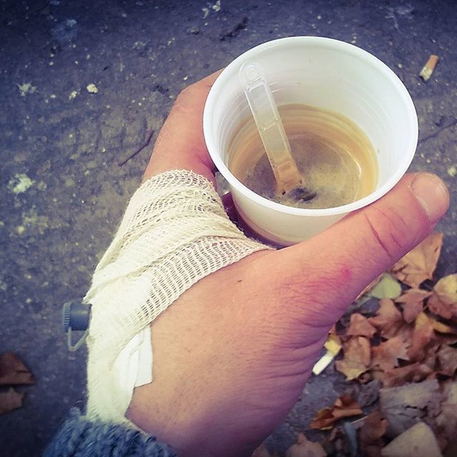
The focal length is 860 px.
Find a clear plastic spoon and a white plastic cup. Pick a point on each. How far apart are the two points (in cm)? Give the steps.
Clear plastic spoon: at (269, 128), depth ≈ 32.9 cm
White plastic cup: at (323, 90), depth ≈ 33.8 cm
Offset across the image ≈ 2.7 cm
Depth offset = 33.8 - 32.9 = 0.9 cm
Distance = sqrt(offset across the image^2 + depth offset^2) = sqrt(2.7^2 + 0.9^2) = 2.8 cm
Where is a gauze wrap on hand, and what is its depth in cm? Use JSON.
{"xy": [153, 273], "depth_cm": 32.7}
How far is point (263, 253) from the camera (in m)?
0.33
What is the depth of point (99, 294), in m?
0.34
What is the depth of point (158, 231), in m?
0.34
